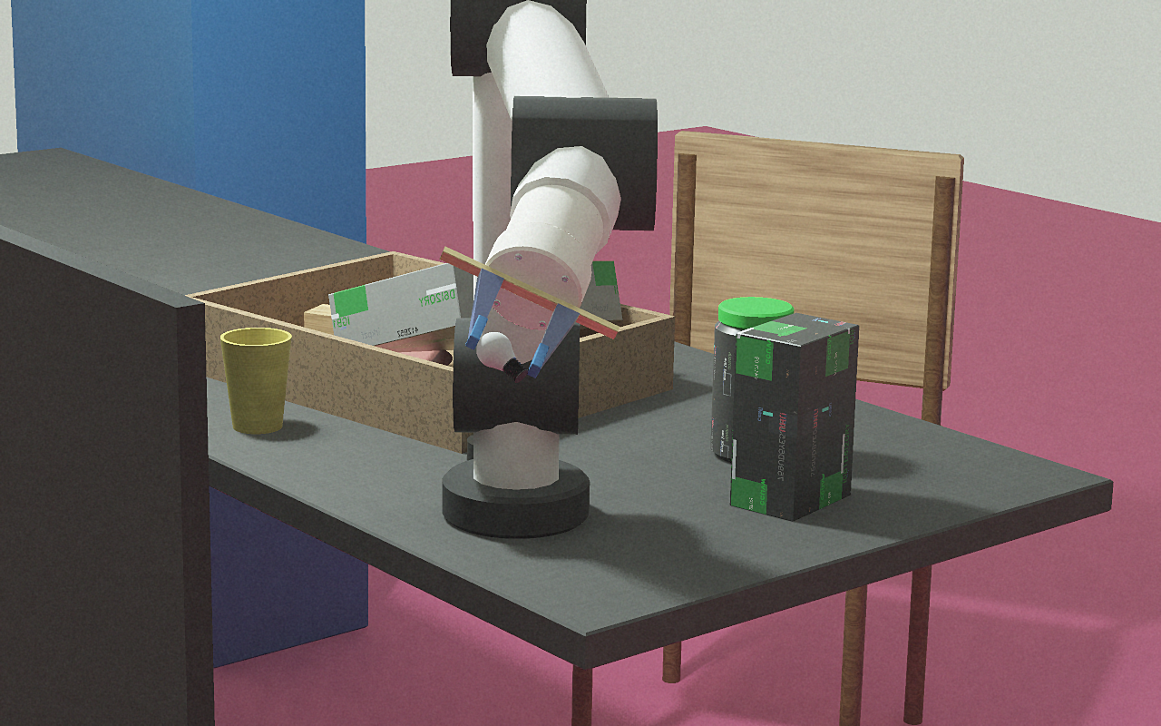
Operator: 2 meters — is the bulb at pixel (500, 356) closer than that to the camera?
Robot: yes
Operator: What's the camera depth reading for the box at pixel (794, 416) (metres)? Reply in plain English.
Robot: By my estimate, the box at pixel (794, 416) is 1.97 meters from the camera.
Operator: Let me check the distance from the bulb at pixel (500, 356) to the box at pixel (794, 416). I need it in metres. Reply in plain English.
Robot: The segment joining the bulb at pixel (500, 356) and the box at pixel (794, 416) has a length of 0.50 meters.
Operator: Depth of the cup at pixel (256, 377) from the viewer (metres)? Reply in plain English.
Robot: Seen from the camera, the cup at pixel (256, 377) lies at a depth of 2.18 meters.
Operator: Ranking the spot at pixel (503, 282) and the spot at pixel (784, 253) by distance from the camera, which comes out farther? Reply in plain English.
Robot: Of the spot at pixel (503, 282) and the spot at pixel (784, 253), the one with the larger depth is the spot at pixel (784, 253).
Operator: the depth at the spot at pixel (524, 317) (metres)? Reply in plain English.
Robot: Seen from the camera, the spot at pixel (524, 317) lies at a depth of 1.60 meters.
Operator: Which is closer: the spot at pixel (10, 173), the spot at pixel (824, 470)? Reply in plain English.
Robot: When the spot at pixel (10, 173) and the spot at pixel (824, 470) are compared by distance to the camera, the closer is the spot at pixel (824, 470).
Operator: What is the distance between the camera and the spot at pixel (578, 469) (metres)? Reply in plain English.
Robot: The spot at pixel (578, 469) sits 2.01 meters from the camera.
